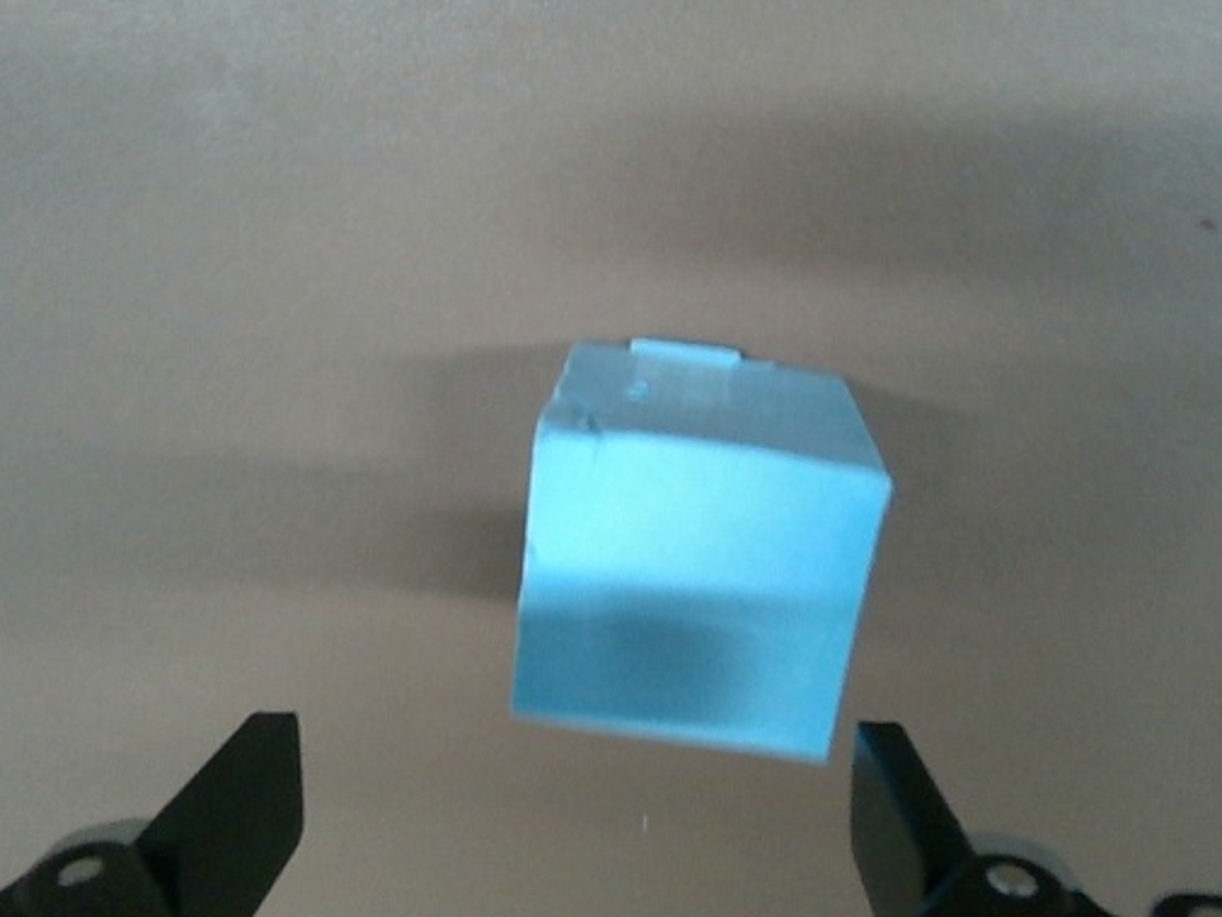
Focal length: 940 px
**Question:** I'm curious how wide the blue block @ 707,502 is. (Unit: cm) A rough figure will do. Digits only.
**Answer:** 6

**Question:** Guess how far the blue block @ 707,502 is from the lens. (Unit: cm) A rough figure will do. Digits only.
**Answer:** 15

